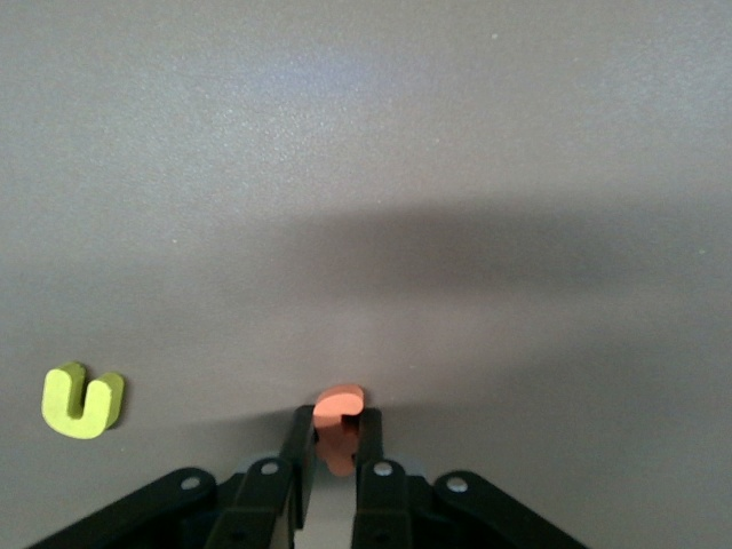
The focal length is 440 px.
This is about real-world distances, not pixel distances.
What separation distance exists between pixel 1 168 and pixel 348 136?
11.5 centimetres

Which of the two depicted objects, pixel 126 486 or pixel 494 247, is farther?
pixel 126 486

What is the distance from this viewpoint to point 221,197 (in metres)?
0.145

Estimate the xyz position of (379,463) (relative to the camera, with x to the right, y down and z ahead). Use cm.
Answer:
(0.3, 5.1, 11.9)

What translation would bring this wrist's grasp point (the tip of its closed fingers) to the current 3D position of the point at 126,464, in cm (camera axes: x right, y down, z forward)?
(-8.0, 1.1, 0.1)

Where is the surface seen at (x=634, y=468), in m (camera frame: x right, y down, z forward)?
(0.095, 0.069, 0.157)

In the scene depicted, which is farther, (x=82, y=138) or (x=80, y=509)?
(x=80, y=509)

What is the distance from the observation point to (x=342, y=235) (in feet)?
0.478

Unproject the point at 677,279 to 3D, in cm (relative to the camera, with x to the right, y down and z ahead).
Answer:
(10.1, 0.1, 14.4)

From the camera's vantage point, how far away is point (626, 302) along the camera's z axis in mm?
146

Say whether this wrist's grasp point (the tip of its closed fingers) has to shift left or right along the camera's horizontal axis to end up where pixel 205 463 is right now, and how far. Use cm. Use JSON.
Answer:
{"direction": "left", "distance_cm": 5.0}

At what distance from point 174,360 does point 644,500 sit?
6.94 inches

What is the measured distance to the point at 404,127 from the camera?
0.139m

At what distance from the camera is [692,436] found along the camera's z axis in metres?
0.153

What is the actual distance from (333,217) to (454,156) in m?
0.043

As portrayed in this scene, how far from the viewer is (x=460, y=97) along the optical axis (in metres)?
0.136

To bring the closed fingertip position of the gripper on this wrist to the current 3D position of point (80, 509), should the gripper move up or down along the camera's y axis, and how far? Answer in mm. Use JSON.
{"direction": "down", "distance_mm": 30}

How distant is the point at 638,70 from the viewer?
0.133 metres

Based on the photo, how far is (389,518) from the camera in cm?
9.2

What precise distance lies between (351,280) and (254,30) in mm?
83

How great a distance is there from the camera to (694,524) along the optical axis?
0.160 metres

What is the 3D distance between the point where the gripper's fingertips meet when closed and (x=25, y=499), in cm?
12.4

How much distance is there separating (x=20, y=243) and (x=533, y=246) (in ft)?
0.566

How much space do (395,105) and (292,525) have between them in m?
0.124
